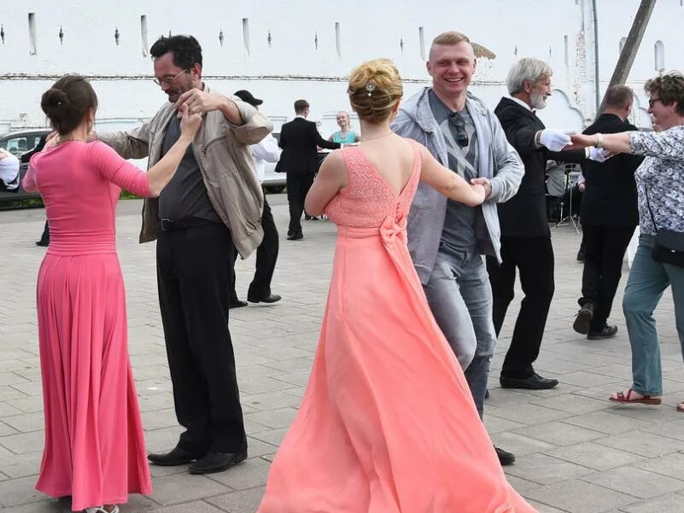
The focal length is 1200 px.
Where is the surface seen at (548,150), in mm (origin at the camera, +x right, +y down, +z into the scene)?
(1031, -538, 6314)

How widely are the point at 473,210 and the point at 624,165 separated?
3.24 meters

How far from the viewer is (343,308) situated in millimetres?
4263

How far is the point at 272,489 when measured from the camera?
14.3 feet

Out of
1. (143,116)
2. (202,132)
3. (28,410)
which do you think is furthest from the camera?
(143,116)

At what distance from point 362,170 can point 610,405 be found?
2716 millimetres

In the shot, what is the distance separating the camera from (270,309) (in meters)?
9.91

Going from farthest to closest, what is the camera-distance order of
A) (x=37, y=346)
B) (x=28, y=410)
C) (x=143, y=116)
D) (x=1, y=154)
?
1. (x=143, y=116)
2. (x=37, y=346)
3. (x=28, y=410)
4. (x=1, y=154)

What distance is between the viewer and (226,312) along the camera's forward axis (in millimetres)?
5035

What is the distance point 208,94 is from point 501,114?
278 centimetres

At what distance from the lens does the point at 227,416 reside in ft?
16.5

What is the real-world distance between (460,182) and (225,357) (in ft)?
3.96

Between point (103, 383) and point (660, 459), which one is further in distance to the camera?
point (660, 459)

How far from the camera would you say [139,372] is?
716 cm

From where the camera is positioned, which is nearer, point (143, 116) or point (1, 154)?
point (1, 154)

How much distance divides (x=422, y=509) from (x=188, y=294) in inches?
57.2

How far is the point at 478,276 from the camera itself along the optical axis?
5.24 meters

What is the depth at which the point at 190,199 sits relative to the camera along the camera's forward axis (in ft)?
16.4

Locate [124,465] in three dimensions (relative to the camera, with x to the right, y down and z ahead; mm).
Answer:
(-785, 760, 4307)

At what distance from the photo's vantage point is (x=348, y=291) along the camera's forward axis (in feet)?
14.0

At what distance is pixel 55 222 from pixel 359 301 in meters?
1.15

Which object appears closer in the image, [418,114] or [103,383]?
[103,383]

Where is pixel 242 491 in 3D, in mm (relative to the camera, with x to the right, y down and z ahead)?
(-390, 924, 4743)
